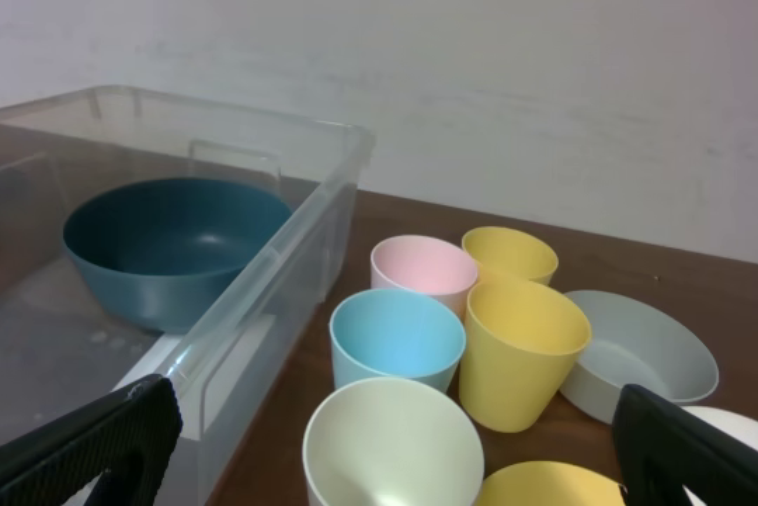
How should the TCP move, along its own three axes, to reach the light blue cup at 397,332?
Right: 5 millimetres / down: 100 millimetres / forward: 176 millimetres.

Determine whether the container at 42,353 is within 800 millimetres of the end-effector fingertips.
Yes.

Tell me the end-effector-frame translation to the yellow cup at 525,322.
Right: 95 millimetres / down: 108 millimetres / forward: 201 millimetres.

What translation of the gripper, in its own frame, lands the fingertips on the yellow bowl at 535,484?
Right: 74 millimetres / down: 132 millimetres / forward: 89 millimetres.

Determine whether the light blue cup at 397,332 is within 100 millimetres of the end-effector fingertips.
No.

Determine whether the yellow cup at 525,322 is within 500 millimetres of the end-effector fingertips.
Yes.

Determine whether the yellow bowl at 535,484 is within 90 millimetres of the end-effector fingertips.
No.

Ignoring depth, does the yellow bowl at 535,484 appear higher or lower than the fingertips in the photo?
Lower.

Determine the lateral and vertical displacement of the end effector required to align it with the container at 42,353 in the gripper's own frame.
Left: 239 millimetres / down: 122 millimetres.

